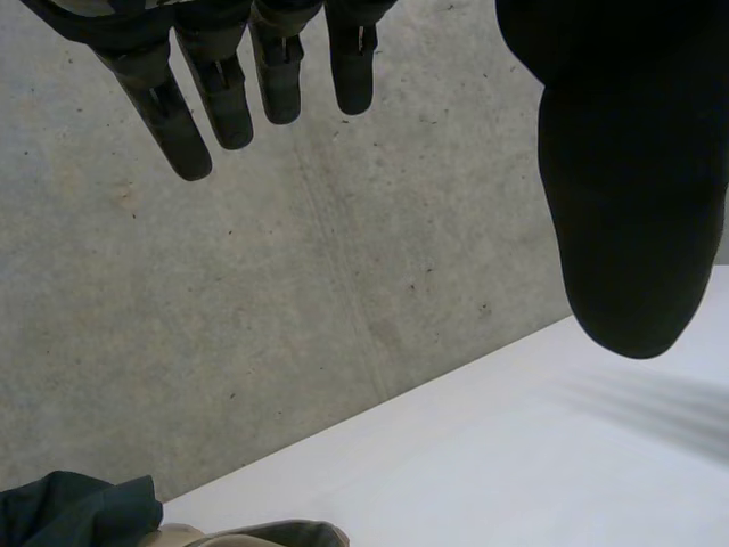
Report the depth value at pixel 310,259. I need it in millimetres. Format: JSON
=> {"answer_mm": 660}
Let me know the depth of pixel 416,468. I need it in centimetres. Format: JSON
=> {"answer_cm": 47.8}
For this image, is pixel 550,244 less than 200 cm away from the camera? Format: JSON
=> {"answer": true}
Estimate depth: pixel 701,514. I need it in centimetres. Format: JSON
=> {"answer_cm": 30.9}
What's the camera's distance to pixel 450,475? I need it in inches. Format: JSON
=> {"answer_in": 17.6}
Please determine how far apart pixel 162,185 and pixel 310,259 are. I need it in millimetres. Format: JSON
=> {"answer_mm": 223}
